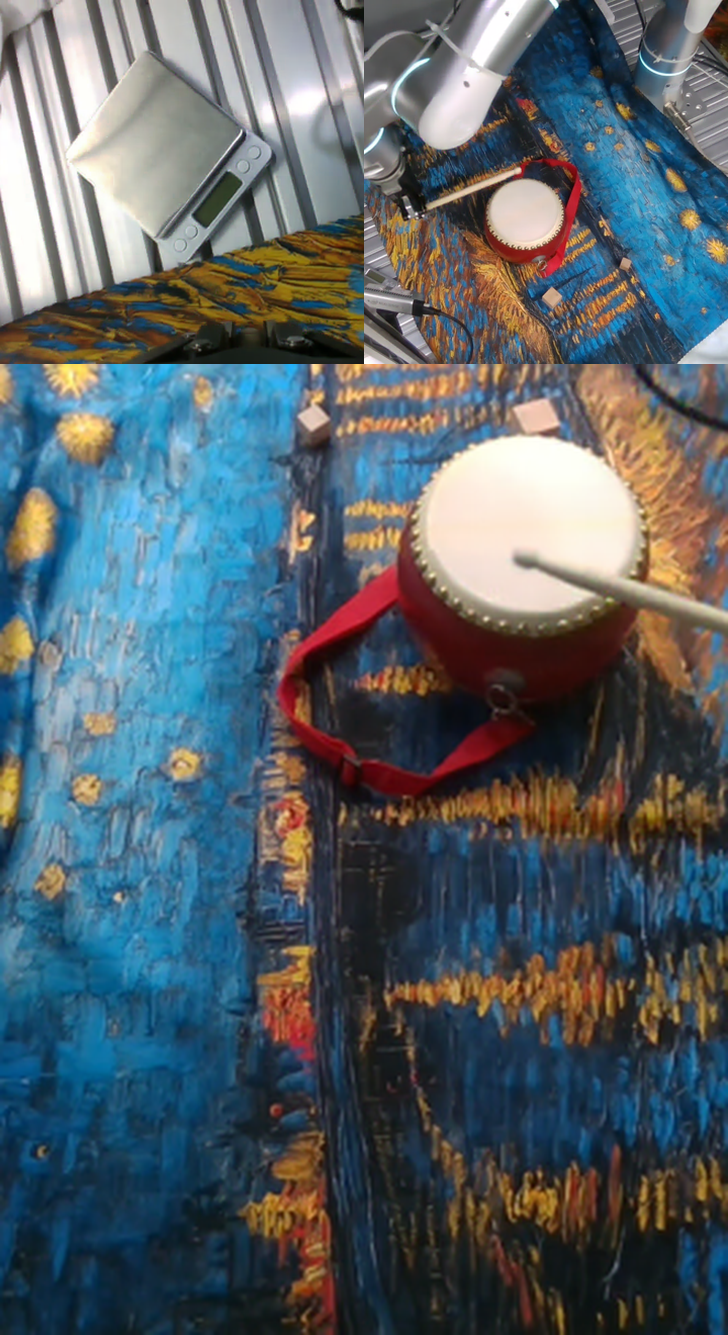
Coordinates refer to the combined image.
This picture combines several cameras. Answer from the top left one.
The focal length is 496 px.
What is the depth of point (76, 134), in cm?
38.7
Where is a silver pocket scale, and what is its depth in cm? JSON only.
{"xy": [166, 154], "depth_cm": 35.4}
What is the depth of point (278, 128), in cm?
35.5
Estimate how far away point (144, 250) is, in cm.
37.0
